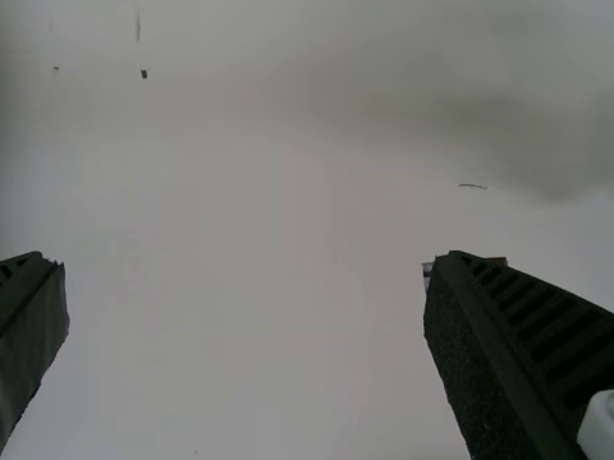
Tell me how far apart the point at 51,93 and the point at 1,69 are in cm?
3.6

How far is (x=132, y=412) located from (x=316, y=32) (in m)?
0.298

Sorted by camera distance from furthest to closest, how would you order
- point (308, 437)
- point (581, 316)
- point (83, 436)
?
point (308, 437) > point (83, 436) > point (581, 316)

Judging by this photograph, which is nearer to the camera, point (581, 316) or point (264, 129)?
point (581, 316)

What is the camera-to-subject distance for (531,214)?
1.313 feet

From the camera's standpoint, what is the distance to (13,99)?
0.318 m

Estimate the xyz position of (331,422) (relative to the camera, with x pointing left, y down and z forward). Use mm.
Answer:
(-16, 129, 338)

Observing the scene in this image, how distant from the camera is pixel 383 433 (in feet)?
1.132

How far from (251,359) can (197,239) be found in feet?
0.288

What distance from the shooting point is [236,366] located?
32.8 cm

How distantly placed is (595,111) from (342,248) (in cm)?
25.7

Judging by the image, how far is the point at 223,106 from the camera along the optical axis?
1.155ft

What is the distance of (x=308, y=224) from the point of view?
1.163 ft

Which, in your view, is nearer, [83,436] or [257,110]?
[83,436]

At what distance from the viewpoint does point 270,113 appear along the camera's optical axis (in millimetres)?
360

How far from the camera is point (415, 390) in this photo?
0.355m

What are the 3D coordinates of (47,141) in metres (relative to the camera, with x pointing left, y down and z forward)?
(0.172, -0.059, 0.319)

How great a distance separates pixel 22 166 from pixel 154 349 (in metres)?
0.147

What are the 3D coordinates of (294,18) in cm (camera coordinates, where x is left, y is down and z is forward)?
(0.9, -16.1, 37.6)

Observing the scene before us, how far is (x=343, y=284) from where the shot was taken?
0.354 m

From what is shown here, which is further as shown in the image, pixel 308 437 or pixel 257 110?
pixel 257 110

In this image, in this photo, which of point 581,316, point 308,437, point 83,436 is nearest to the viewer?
point 581,316

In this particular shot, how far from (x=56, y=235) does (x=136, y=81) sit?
0.119 m
